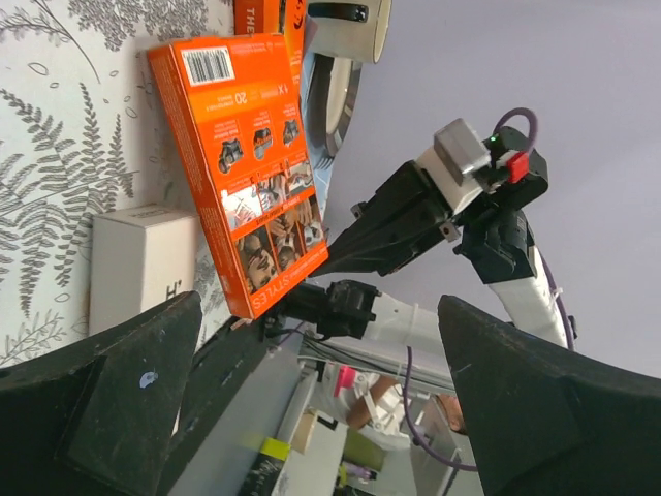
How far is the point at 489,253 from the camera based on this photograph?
42.3 centimetres

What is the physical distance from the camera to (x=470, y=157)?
0.299 metres

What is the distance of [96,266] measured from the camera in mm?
217

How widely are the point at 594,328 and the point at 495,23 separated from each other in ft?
2.115

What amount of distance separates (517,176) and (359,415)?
169.1 cm

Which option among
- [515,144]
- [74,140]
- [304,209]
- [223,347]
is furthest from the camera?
[223,347]

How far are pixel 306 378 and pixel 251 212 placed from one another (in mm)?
926

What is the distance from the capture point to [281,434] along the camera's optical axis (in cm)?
93.0

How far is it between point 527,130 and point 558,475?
0.817m

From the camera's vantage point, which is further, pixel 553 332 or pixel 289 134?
pixel 553 332

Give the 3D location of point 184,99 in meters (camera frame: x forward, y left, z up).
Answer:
(0.220, 0.075, 0.083)

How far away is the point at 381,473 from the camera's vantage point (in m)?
3.032

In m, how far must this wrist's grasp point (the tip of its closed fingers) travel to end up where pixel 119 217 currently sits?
0.129

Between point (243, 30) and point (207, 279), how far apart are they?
0.210 m

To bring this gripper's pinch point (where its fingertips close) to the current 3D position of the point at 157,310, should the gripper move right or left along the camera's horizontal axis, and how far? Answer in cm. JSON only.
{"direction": "left", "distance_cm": 4.7}

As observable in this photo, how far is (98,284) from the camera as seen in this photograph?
22.0 cm

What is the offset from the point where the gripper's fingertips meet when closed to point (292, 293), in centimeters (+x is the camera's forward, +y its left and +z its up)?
(49.7, 4.6, -4.9)

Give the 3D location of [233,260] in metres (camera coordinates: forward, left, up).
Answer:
(0.259, 0.056, -0.006)

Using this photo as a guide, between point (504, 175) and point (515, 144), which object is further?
point (515, 144)

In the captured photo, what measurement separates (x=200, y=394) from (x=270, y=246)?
0.231m

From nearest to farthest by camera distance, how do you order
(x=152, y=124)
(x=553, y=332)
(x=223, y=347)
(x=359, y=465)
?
(x=152, y=124), (x=223, y=347), (x=553, y=332), (x=359, y=465)

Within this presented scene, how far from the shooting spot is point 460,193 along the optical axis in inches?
13.33

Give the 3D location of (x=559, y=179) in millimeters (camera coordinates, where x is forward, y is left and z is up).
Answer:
(776, -458, 140)

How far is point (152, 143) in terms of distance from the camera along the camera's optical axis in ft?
0.813

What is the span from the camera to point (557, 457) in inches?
2.87

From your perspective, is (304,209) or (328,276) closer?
(304,209)

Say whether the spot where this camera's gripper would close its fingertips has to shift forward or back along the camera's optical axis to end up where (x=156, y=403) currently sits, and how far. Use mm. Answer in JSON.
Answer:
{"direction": "back", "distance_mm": 40}
